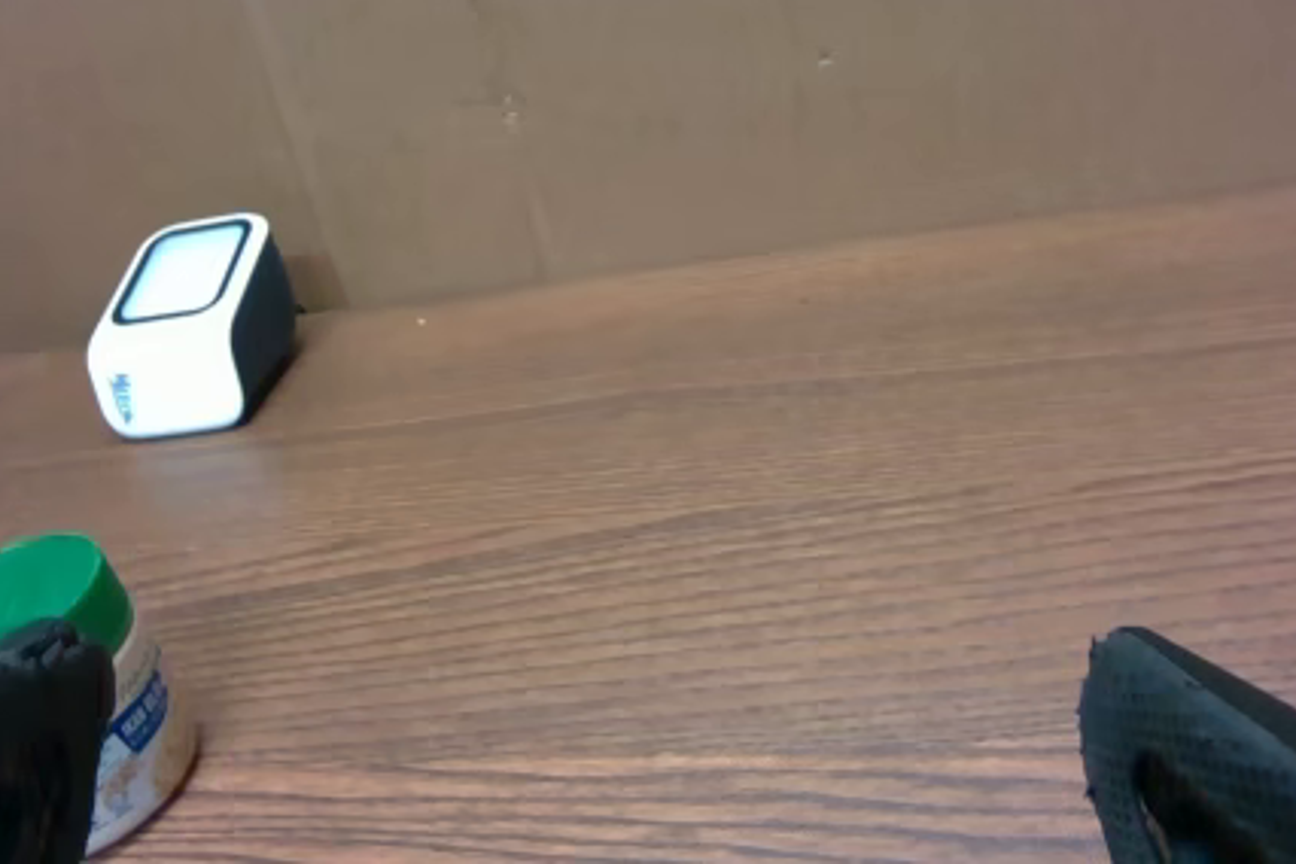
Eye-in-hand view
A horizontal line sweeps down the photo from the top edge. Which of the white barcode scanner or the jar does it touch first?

the white barcode scanner

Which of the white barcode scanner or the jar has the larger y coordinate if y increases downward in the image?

the jar

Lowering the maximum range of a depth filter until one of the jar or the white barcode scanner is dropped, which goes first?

the white barcode scanner

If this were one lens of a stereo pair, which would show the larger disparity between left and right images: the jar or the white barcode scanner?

the jar

